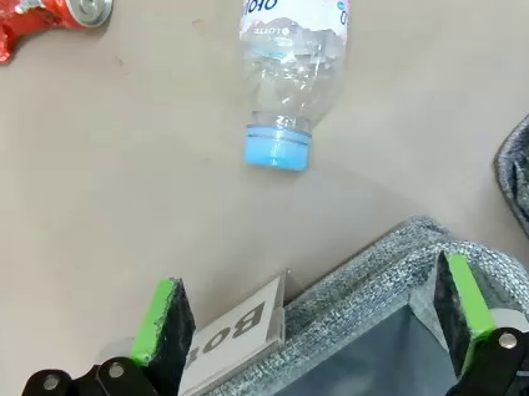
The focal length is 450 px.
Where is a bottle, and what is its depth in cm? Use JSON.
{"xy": [295, 23], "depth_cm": 20.2}
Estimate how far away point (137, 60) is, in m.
0.283
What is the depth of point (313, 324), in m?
0.160
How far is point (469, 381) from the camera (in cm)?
7.4
